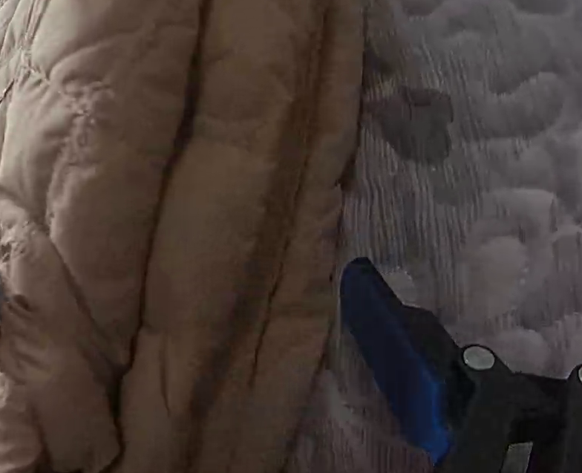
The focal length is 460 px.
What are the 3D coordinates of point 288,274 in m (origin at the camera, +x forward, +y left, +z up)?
(0.127, 0.000, -0.010)

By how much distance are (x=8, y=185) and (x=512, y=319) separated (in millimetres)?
133

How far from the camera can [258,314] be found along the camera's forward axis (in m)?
0.122

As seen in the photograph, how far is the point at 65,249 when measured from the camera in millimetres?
93

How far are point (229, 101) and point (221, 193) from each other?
0.023 meters

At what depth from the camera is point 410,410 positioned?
0.294ft

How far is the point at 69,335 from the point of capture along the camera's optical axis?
9.5cm

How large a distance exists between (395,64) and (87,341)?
12.0 centimetres

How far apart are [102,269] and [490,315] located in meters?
0.094

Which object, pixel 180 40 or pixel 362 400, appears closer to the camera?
pixel 180 40

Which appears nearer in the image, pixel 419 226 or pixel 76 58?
pixel 76 58

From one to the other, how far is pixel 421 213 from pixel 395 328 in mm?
40

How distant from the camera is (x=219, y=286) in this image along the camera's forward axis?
10.6cm

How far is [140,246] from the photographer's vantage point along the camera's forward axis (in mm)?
102

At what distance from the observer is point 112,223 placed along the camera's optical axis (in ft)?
0.316

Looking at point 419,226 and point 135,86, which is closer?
point 135,86

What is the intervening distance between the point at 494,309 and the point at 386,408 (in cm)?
3.8

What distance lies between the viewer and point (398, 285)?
124 mm

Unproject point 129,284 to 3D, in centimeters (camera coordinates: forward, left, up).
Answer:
(10.2, 3.7, -1.2)

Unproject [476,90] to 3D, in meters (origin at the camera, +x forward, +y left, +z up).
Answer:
(0.119, -0.055, 0.038)

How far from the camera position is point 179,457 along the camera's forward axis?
0.106 metres
